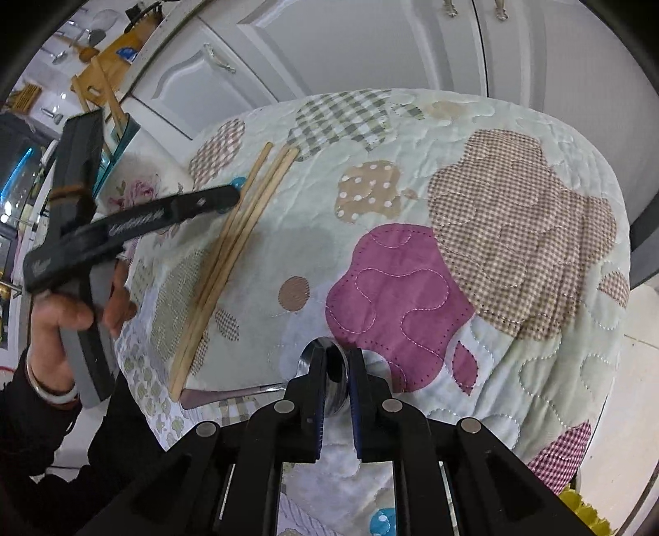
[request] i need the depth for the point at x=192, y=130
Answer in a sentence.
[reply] From where the picture was taken, the point at x=192, y=130 is about 61.6 cm away.
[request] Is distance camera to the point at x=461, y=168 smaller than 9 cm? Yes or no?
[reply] No.
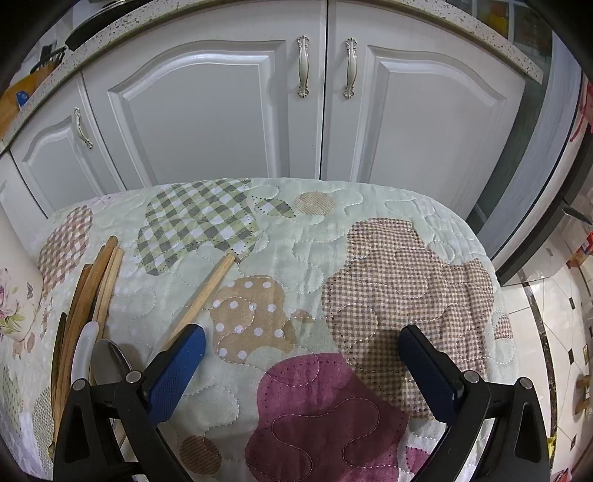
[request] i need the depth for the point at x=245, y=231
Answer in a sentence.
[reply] From where the picture was taken, the point at x=245, y=231 is about 14.5 cm away.
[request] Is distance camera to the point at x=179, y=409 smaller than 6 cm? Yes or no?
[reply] No.
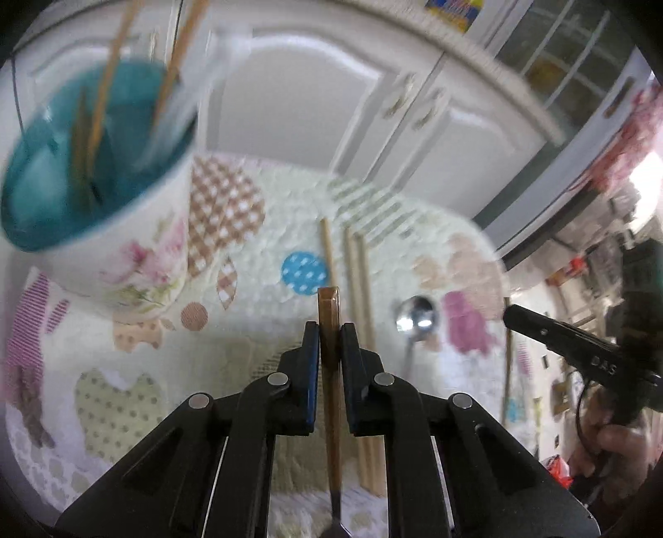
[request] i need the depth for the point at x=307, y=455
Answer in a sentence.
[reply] From where the picture was taken, the point at x=307, y=455 is about 13.8 cm away.
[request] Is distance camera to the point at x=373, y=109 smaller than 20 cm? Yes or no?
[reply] No.
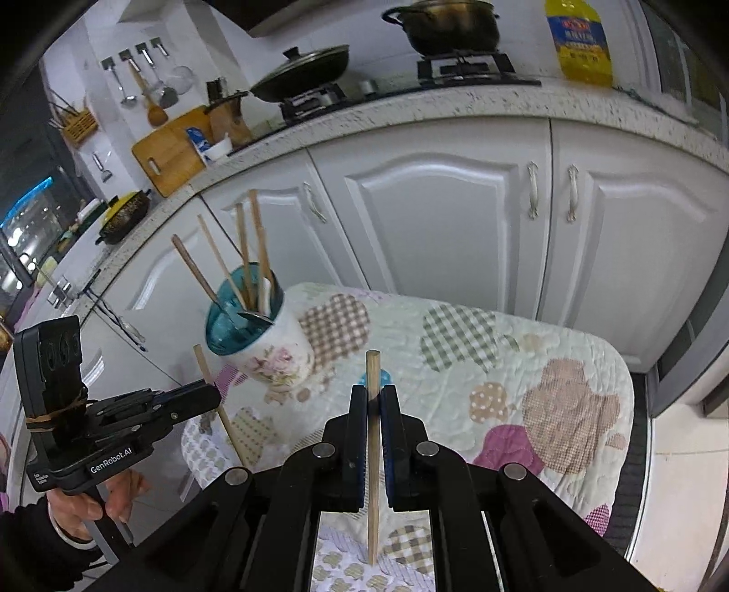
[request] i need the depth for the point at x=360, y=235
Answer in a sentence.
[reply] From where the picture was taken, the point at x=360, y=235 is about 61.3 cm away.
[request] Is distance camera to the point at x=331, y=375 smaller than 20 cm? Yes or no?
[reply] No.
